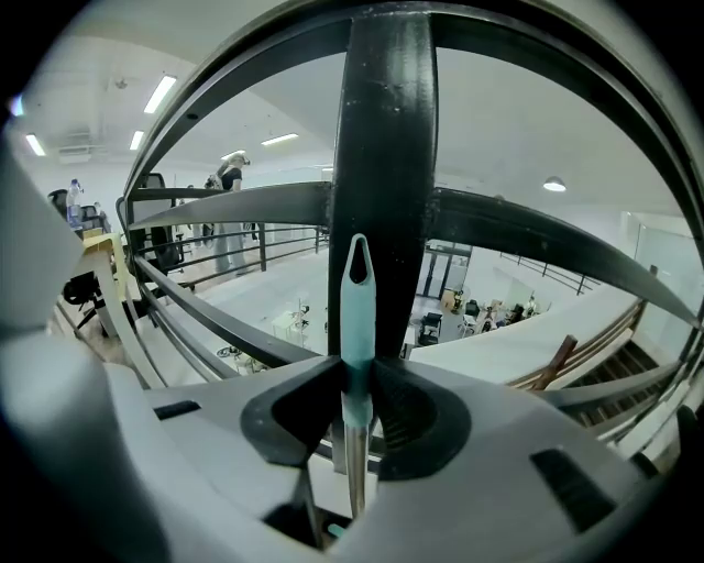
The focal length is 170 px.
What is the depth value of the broom at (x=356, y=318)?
around 10.0 centimetres
Give me the depth of point (x=237, y=211).
around 12.4 centimetres
Please determine how far apart point (x=361, y=218) and the broom at (x=356, y=318) are.
around 6.1 centimetres
Answer this for the image: point (x=332, y=332) closer to the camera than point (x=350, y=331)?
no
Is the distance from the camera to point (x=336, y=224) greater than the distance to point (x=398, y=166)?
yes
distance camera point (x=361, y=218)
around 9.8 centimetres
What's the straight distance from point (x=237, y=211) over to point (x=350, y=331)?
around 14.0 centimetres
